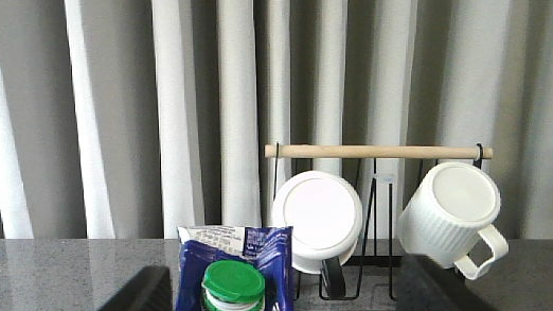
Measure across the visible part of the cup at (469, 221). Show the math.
Real size ~ 9.0 cm
Endpoints: (412, 197), (502, 235)
Apparent size = sqrt((502 - 412)**2 + (235 - 197)**2) = 98 px
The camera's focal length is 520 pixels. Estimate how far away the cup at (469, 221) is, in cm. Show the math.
Depth = focal length * real size / apparent size = 520 * 9.0 / 98 = 47.8 cm
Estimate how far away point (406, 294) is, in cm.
11.2
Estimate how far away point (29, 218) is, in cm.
70.8
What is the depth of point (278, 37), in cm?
64.3
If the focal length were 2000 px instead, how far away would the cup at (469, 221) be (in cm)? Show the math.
Depth = focal length * real size / apparent size = 2000 * 9.0 / 98 = 183.7 cm
